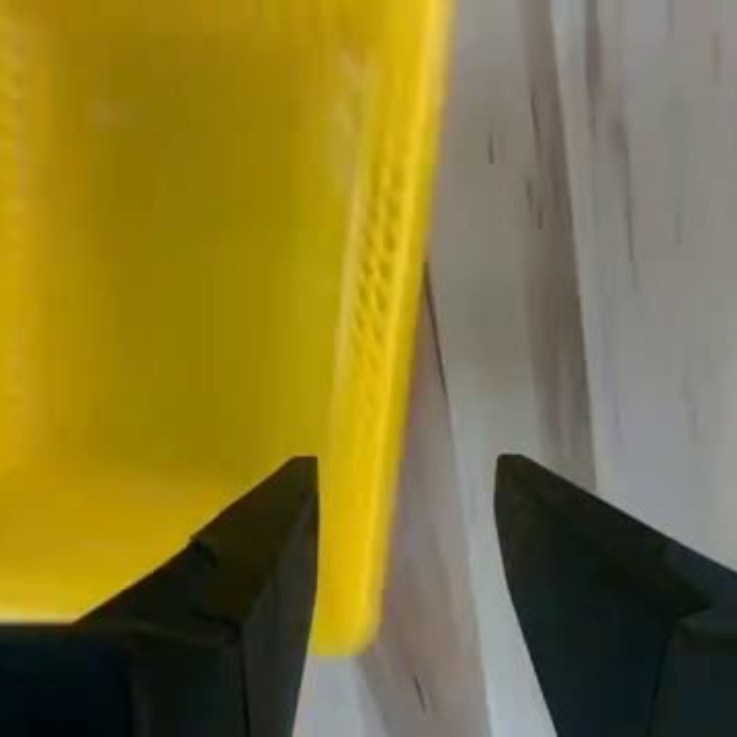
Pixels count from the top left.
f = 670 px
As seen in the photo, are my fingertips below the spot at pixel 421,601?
no
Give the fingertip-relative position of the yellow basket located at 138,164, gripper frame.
left by 72 mm / up by 47 mm / forward by 99 mm
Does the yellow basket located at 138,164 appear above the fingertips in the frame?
yes
